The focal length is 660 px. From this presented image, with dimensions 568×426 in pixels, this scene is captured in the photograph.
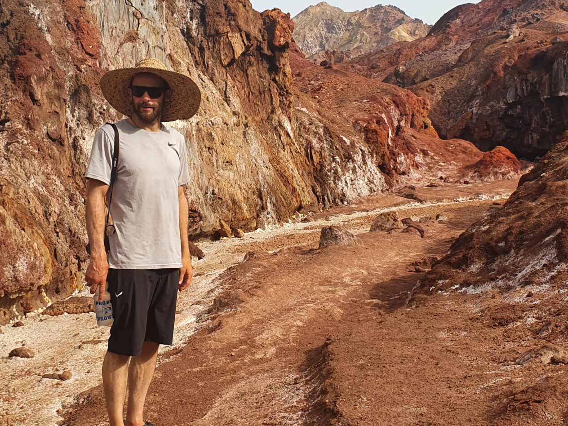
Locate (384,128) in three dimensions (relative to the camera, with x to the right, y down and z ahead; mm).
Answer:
(5399, -4588, 35353)

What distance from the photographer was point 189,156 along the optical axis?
68.4 feet

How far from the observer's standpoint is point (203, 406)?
623 centimetres

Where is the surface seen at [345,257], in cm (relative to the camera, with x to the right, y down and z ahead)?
(121, 85, 1323)

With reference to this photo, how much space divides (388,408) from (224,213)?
16111mm

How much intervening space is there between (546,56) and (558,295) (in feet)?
138

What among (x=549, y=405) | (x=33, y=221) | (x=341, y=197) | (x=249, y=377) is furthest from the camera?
(x=341, y=197)

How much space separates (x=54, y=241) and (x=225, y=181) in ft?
27.4

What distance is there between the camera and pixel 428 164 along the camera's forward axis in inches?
1458

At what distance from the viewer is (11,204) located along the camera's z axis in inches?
506

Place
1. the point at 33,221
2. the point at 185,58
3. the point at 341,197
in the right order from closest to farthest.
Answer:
the point at 33,221
the point at 185,58
the point at 341,197

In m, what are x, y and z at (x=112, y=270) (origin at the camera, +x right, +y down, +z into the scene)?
(-1.24, 0.40, 4.87)

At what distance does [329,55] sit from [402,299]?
229 feet

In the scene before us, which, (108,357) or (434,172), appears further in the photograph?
(434,172)

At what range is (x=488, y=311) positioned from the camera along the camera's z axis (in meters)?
7.87

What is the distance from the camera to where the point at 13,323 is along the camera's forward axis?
35.3 ft

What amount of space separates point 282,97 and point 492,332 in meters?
22.5

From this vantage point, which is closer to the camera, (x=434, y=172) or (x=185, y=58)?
(x=185, y=58)

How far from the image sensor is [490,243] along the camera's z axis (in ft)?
33.1

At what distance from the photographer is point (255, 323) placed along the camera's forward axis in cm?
896

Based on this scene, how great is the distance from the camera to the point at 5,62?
54.3 ft

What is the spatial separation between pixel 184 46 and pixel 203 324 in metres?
16.6

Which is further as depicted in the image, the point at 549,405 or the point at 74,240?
the point at 74,240
